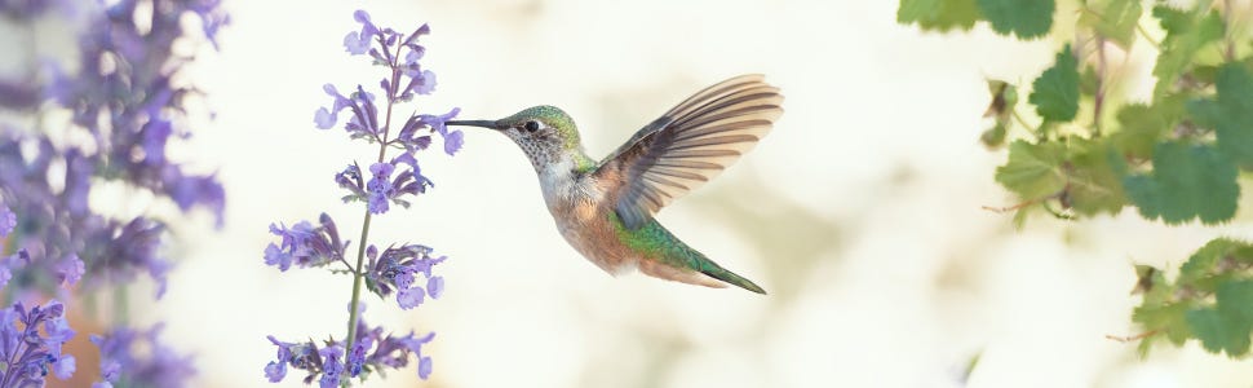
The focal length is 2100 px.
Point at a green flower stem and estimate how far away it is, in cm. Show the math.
Position in the image: (367, 216)
Endpoints: (344, 358), (401, 35)
Apparent span = √((401 − 344)² + (358 − 35)²) = 328 px
Physical span ≈ 7.0 cm
Distance = focal length × physical span / apparent span = 2100 × 7.0 / 328 = 44.8 cm
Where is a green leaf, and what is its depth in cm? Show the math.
Position in the image: (1186, 185)
Endpoints: (1124, 186), (1238, 185)
Apparent span = √((1238 − 1124)² + (186 − 185)²) = 114 px
Physical span ≈ 3.1 cm
Distance = focal length × physical span / apparent span = 2100 × 3.1 / 114 = 57.1 cm
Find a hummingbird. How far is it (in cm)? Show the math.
Position in the image: (642, 176)
Endpoints: (544, 199), (782, 111)
Apparent span = √((782 − 544)² + (199 − 111)²) = 254 px
Physical span ≈ 6.5 cm
Distance = focal length × physical span / apparent span = 2100 × 6.5 / 254 = 53.7 cm
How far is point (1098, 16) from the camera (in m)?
0.607
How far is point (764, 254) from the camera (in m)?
0.774
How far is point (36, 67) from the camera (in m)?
0.624
